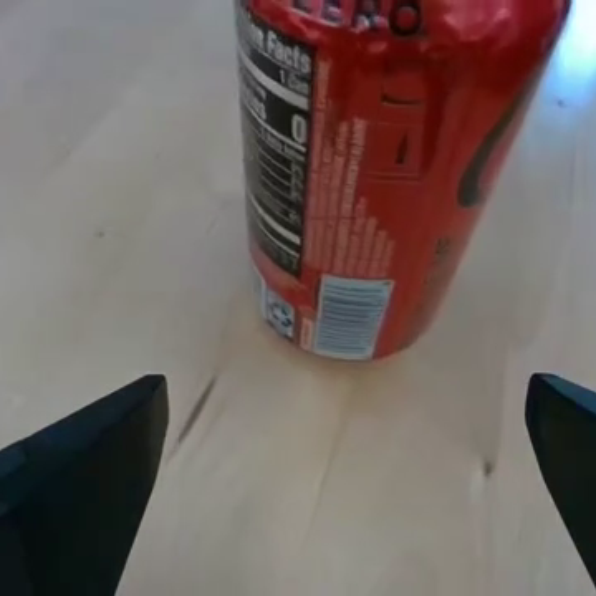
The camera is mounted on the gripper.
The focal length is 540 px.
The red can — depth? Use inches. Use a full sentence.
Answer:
The camera is separated from the red can by 3.7 in.
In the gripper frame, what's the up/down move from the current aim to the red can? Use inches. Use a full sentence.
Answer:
The up/down move of the end effector in its own frame that lines it up with the red can is 2.4 in up.
